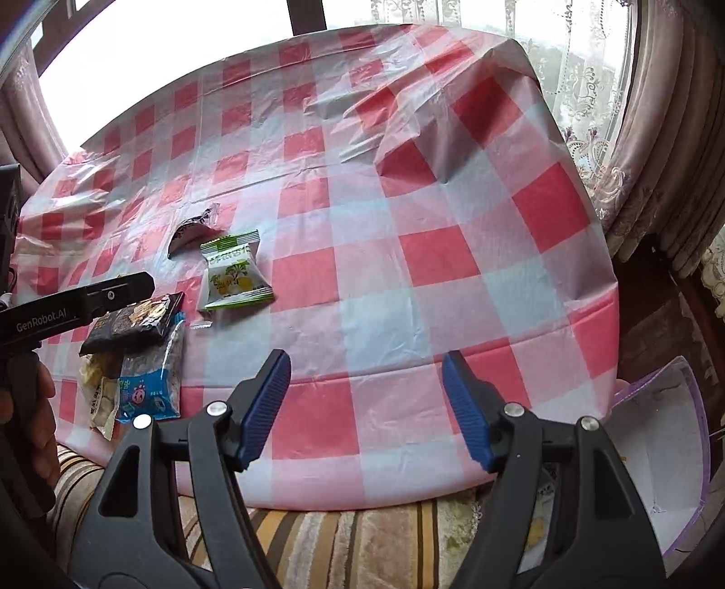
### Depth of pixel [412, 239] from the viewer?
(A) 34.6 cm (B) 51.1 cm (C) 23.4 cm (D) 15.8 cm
C

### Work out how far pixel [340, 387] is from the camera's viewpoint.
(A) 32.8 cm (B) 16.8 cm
B

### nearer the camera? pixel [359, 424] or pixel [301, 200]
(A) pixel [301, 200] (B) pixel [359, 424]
B

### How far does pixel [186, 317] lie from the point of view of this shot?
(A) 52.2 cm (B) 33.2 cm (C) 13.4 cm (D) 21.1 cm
D

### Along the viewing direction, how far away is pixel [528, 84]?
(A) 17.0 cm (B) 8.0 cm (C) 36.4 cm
A

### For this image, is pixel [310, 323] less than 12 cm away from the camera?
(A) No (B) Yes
A

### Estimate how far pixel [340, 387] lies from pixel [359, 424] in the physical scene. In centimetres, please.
2.7 cm

